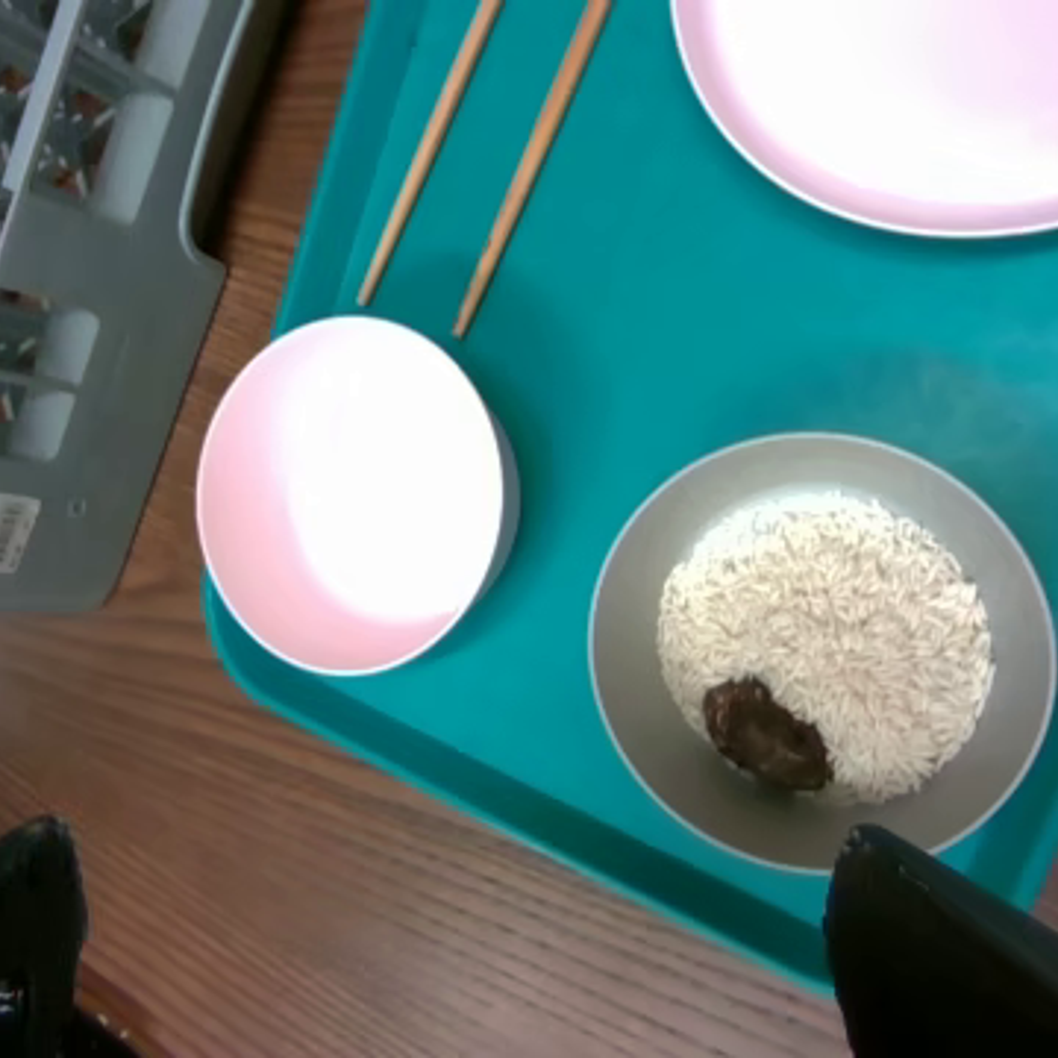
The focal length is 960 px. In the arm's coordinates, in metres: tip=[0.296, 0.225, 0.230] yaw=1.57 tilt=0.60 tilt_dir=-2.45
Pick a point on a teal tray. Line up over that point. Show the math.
Teal tray: at (709, 318)
Going straight down, the gripper lands at: (735, 650)
Gap right in the image ~ -0.010 m
Gap up in the image ~ 0.107 m
Image right, in the arm's axes = (cos(yaw), sin(yaw)) = (cos(1.57), sin(1.57)) = (0.001, 1.000)
Image up, in the arm's axes = (-sin(yaw), cos(yaw)) = (-1.000, 0.001)
Move = gap right * image right + gap up * image up = -0.010 * (0.001, 1.000) + 0.107 * (-1.000, 0.001) = (-0.107, -0.010) m
Goal = tip + move = (0.296, 0.225) + (-0.107, -0.010) = (0.189, 0.215) m
Length of the move = sqrt((-0.107)**2 + (-0.010)**2) = 0.107 m
Lined up to begin with (within 0.02 m)? 0.107 >= 0.02, so no
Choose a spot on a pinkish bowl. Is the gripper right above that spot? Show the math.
Pinkish bowl: at (357, 471)
Going straight down, the gripper lands at: (735, 650)
Gap right in the image ~ -0.139 m
Gap up in the image ~ 0.059 m
Image right, in the arm's axes = (cos(yaw), sin(yaw)) = (cos(1.57), sin(1.57)) = (0.001, 1.000)
Image up, in the arm's axes = (-sin(yaw), cos(yaw)) = (-1.000, 0.001)
Move = gap right * image right + gap up * image up = -0.139 * (0.001, 1.000) + 0.059 * (-1.000, 0.001) = (-0.059, -0.139) m
Goal = tip + move = (0.296, 0.225) + (-0.059, -0.139) = (0.237, 0.086) m
Length of the move = sqrt((-0.059)**2 + (-0.139)**2) = 0.151 m
Lined up (within 0.02 m)? 0.151 >= 0.02, so no
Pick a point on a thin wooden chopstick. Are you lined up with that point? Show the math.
Thin wooden chopstick: at (565, 83)
Going straight down, the gripper lands at: (735, 650)
Gap right in the image ~ -0.059 m
Gap up in the image ~ 0.194 m
Image right, in the arm's axes = (cos(yaw), sin(yaw)) = (cos(1.57), sin(1.57)) = (0.001, 1.000)
Image up, in the arm's axes = (-sin(yaw), cos(yaw)) = (-1.000, 0.001)
Move = gap right * image right + gap up * image up = -0.059 * (0.001, 1.000) + 0.194 * (-1.000, 0.001) = (-0.194, -0.059) m
Goal = tip + move = (0.296, 0.225) + (-0.194, -0.059) = (0.102, 0.166) m
Length of the move = sqrt((-0.194)**2 + (-0.059)**2) = 0.203 m
Lined up (within 0.02 m)? 0.203 >= 0.02, so no
